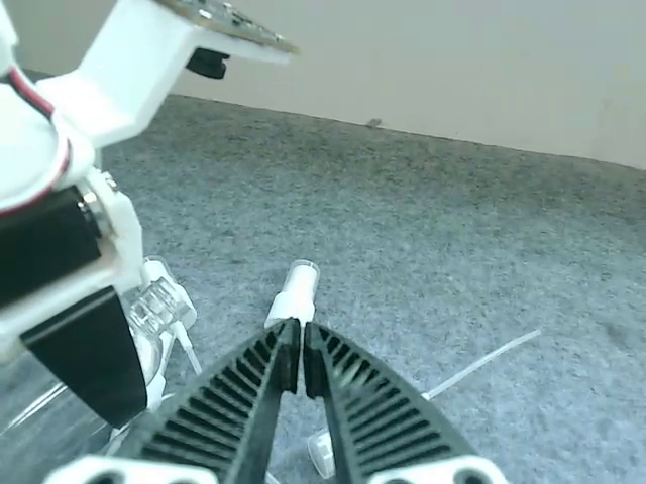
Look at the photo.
<question>Find how much deeper point (587,337) is than point (23,370) in this image. Roughly is fine.</question>
<answer>0.06 m</answer>
<question>Find how much deeper point (457,155) is than point (387,386) in this image. Roughly is fine.</question>
<answer>0.31 m</answer>
<question>Find how much deeper point (417,105) is than point (302,436) in this image. Roughly is fine.</question>
<answer>0.22 m</answer>
<question>distance point (23,370) and point (373,299)
Roughly is fine.</question>
<answer>0.18 m</answer>
<question>Give the depth of point (373,299) relative to the camera. Roughly is fine.</question>
<answer>0.27 m</answer>
<question>what's the real distance point (417,105) to point (302,436)
Roughly is fine.</question>
<answer>0.32 m</answer>
